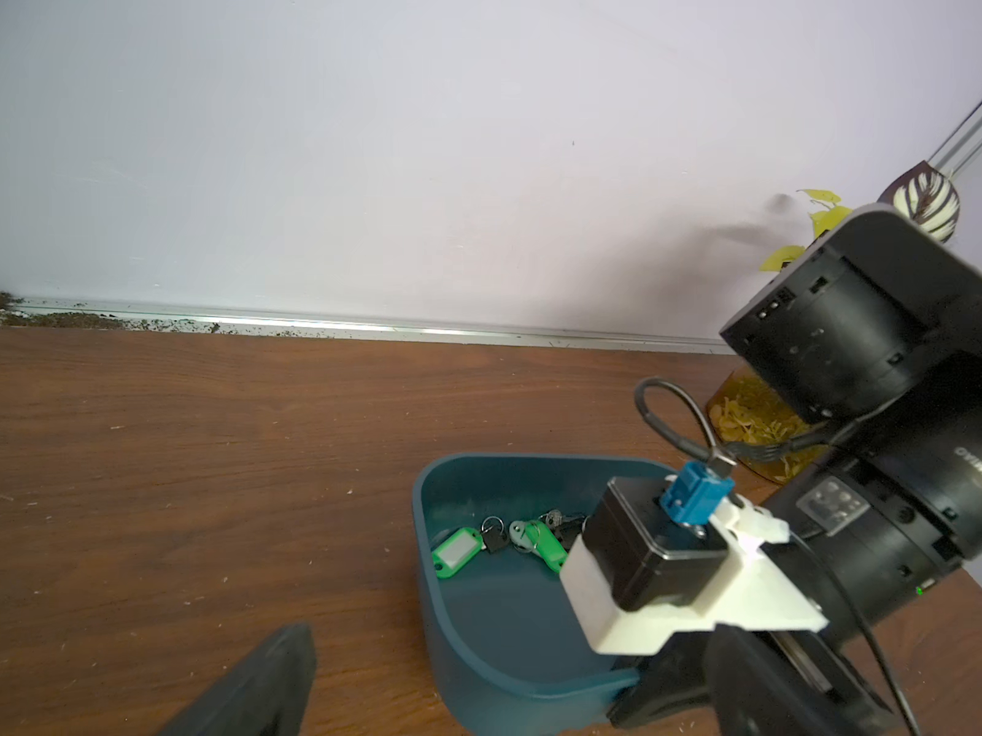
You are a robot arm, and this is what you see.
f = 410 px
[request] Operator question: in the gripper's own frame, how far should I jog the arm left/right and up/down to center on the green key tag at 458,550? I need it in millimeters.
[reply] 31 to the left / 138 down
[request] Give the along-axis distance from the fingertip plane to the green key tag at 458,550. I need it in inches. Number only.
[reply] 6.2
